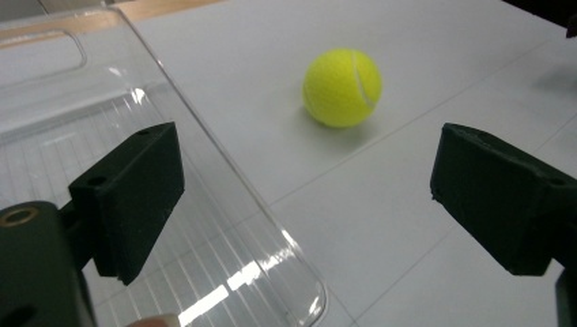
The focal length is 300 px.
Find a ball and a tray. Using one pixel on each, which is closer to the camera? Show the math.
Ball: at (343, 86), depth ≈ 22.8 cm
Tray: at (61, 87), depth ≈ 27.1 cm
Compare the depths: 22.8 < 27.1
Answer: ball
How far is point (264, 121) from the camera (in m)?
0.27
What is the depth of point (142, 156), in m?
0.08
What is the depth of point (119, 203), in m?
0.07
